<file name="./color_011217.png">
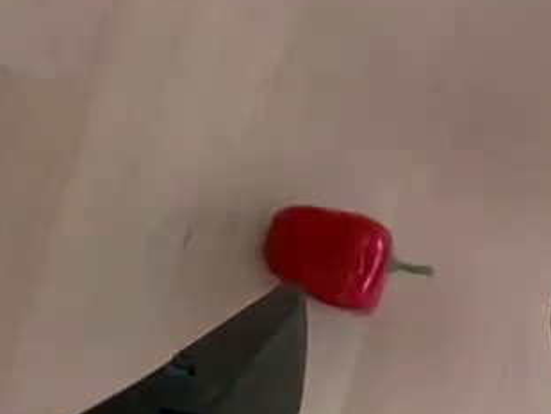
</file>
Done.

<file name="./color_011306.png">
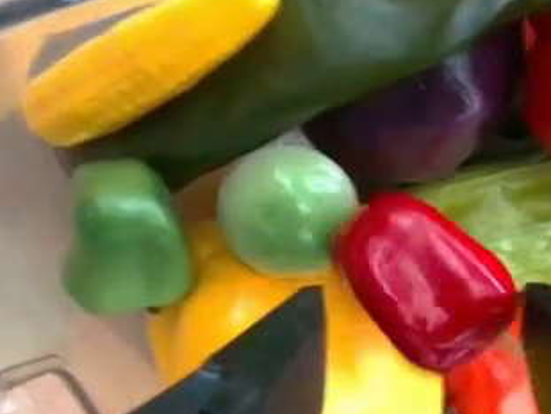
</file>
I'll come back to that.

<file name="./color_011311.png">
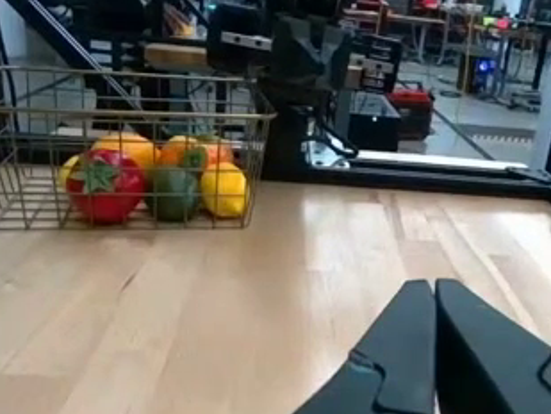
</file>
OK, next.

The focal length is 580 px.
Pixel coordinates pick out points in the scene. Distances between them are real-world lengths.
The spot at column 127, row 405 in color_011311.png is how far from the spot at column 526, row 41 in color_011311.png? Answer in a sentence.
That's roughly 194.9 inches.
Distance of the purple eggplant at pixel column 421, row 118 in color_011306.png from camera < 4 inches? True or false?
False
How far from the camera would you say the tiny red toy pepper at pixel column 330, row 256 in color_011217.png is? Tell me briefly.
About 6.2 inches.
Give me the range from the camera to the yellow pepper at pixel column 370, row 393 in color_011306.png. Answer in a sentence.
It's about 5.4 inches away.
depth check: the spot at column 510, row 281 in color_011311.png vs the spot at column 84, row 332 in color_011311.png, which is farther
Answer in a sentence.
My answer is the spot at column 510, row 281 in color_011311.png.
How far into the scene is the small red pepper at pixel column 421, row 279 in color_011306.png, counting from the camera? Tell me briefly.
4.3 inches, roughly.
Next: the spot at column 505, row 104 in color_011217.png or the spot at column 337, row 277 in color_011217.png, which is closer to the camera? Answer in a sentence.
That would be the spot at column 337, row 277 in color_011217.png.
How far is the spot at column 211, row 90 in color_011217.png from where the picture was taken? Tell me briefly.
7.3 inches.
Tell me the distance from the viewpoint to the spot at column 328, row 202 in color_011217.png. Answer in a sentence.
Its depth is about 7.2 inches.
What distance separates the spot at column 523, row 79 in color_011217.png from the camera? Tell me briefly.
Somewhere near 7.3 inches.
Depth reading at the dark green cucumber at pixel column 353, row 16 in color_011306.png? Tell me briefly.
About 4.0 inches from the camera.
